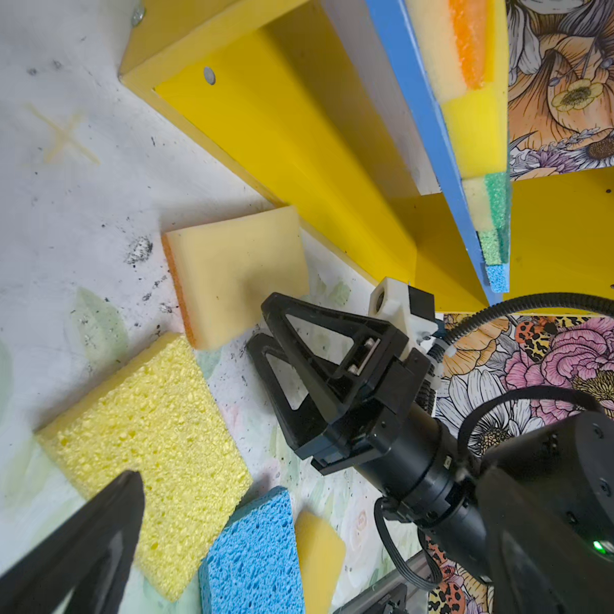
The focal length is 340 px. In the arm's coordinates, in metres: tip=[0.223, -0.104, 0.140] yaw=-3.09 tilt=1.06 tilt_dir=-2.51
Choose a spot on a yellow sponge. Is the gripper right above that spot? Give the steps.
Yellow sponge: at (147, 423)
Where the gripper would land: (95, 420)
Offset right in the image ≈ 0.027 m
Offset up in the image ≈ -0.008 m
Image right, in the arm's axes = (cos(yaw), sin(yaw)) = (cos(-3.09), sin(-3.09)) = (-0.999, -0.052)
Image up, in the arm's axes = (-sin(yaw), cos(yaw)) = (0.052, -0.999)
Move = offset right × image right + offset up × image up = 0.027 × (-0.999, -0.052) + (-0.008) × (0.052, -0.999) = (-0.027, 0.007) m
Target = tip + move = (0.223, -0.104) + (-0.027, 0.007) = (0.196, -0.097) m
Length of the move = √((-0.027)² + 0.007²) = 0.028 m
Lined up (within 0.02 m)? 0.028 ≥ 0.02, so no
